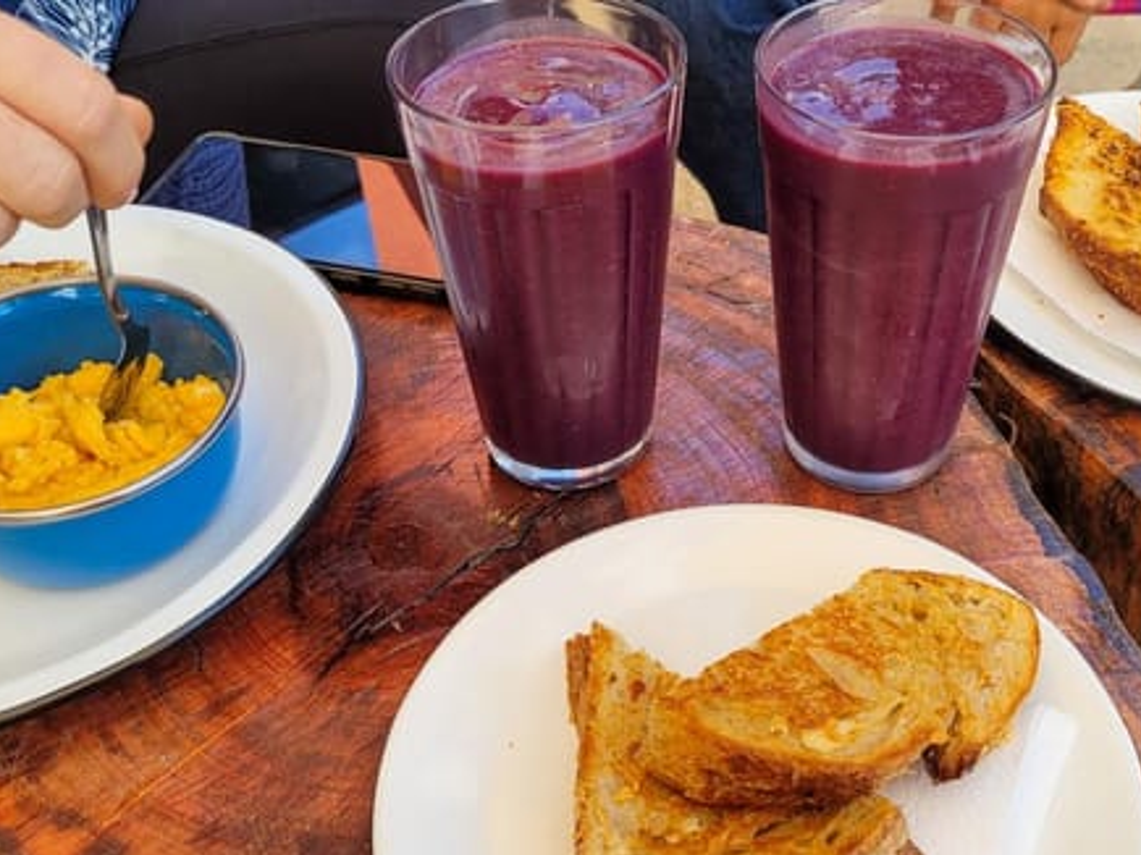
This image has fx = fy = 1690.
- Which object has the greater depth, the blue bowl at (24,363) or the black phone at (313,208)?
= black phone
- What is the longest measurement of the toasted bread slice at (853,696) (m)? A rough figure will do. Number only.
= 0.12
